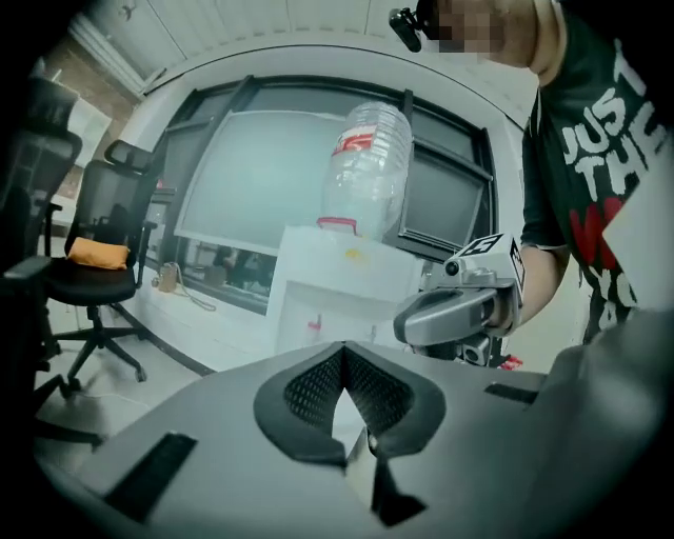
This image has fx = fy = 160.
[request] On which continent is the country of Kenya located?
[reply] Kenya is located in Africa.
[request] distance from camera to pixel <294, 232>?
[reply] 29.4 cm.
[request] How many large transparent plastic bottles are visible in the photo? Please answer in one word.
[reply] One
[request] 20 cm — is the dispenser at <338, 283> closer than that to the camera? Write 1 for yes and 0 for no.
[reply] 0
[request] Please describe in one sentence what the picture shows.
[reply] The picture shows a fisheye view of an indoor room in which a person in a dark printed shirt holds a gripper device beside a white water dispenser, with black office chairs on the left and the dark jaws of another gripper in the foreground.
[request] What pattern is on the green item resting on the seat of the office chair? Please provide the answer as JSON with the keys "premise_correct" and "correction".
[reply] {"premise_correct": false, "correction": "The item resting on the seat of the chair is orange, not green, and no clear pattern is visible on it."}
